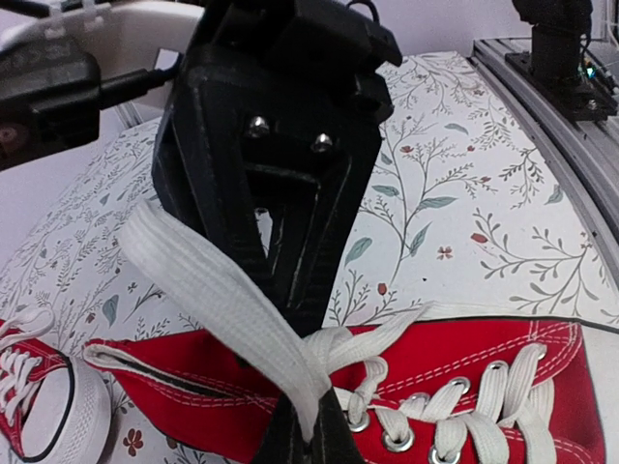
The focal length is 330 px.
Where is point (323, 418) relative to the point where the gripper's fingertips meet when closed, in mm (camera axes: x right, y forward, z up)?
(4, -23, 6)

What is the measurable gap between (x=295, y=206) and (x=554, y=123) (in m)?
0.306

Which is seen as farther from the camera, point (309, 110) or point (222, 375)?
point (222, 375)

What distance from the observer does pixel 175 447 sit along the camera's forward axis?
0.142 meters

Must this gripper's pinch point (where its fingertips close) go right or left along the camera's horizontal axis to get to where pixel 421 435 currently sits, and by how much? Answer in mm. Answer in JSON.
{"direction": "right", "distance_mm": 34}

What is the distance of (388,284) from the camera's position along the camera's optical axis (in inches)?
7.25

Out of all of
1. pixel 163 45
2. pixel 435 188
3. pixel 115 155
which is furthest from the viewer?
pixel 115 155

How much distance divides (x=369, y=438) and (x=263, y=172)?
0.288 feet

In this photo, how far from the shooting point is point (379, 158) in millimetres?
277

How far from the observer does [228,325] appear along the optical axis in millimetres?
63

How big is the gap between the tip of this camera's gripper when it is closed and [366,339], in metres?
0.033

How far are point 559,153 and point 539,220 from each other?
12.3 centimetres

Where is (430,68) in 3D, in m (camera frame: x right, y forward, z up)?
(0.174, 0.403, 0.223)

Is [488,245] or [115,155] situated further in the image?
[115,155]

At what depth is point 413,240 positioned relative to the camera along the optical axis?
202mm

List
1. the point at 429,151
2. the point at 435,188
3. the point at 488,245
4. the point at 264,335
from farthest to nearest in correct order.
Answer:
1. the point at 429,151
2. the point at 435,188
3. the point at 488,245
4. the point at 264,335

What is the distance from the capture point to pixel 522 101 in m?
0.319

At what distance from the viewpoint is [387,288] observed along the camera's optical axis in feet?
0.600

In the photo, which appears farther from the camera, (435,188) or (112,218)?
(112,218)

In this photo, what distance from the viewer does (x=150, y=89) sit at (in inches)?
3.71

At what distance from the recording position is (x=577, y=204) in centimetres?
20.0

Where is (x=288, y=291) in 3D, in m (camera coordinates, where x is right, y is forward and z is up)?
(-0.005, 0.098, -0.019)

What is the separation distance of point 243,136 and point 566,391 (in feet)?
0.447

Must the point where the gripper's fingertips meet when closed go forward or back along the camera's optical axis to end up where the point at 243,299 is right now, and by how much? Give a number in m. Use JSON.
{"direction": "back", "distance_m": 0.029}

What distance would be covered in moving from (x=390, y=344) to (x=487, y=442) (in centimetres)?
5.6

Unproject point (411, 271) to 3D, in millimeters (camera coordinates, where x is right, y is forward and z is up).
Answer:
(61, 186, -26)

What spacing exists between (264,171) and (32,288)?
1.271ft
